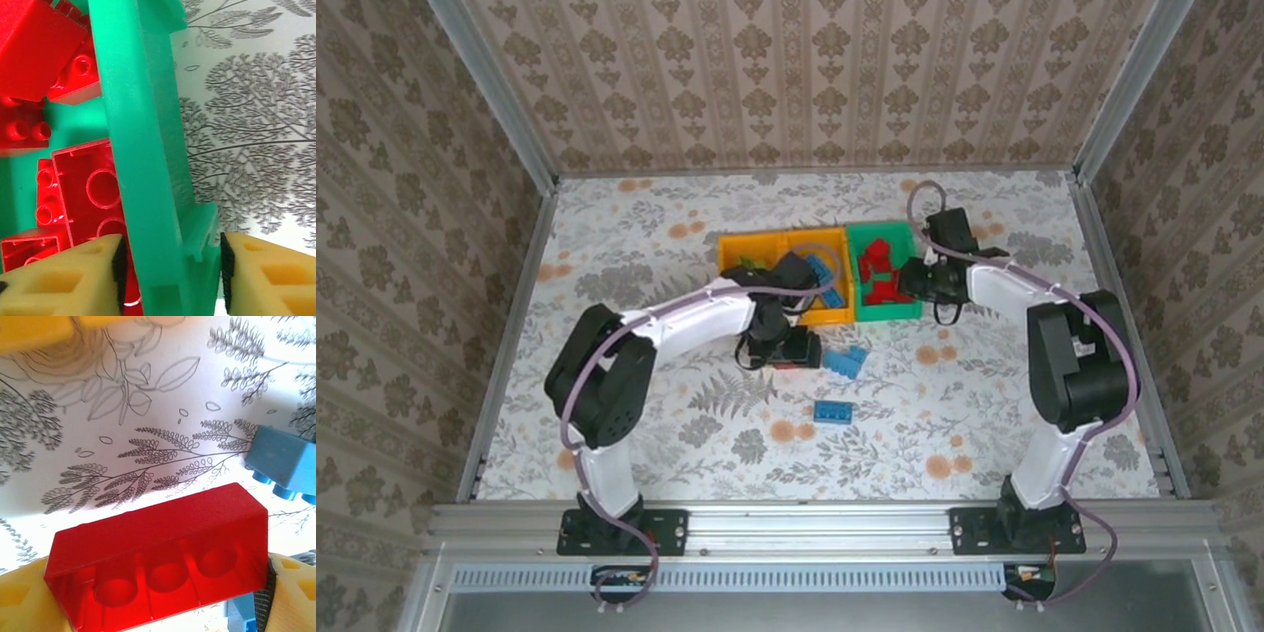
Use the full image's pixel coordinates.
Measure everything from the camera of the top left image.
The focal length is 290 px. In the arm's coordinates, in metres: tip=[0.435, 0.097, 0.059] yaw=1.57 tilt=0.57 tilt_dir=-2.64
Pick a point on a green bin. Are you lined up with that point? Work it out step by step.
Green bin: pixel (137, 143)
Going straight down, the gripper lands at: (173, 247)
Error right in the image ≈ 0.001 m
Error up in the image ≈ 0.032 m
Image right, in the arm's axes = (cos(yaw), sin(yaw)) = (cos(1.57), sin(1.57)) = (0.001, 1.000)
Image up, in the arm's axes = (-sin(yaw), cos(yaw)) = (-1.000, 0.001)
Move = error right × image right + error up × image up = 0.001 × (0.001, 1.000) + 0.032 × (-1.000, 0.001) = (-0.032, 0.001) m
Goal = tip + move = (0.435, 0.097) + (-0.032, 0.001) = (0.403, 0.098) m
Distance to move = √((-0.032)² + 0.001²) = 0.032 m
Lined up (within 0.02 m)? 0.032 ≥ 0.02, so no
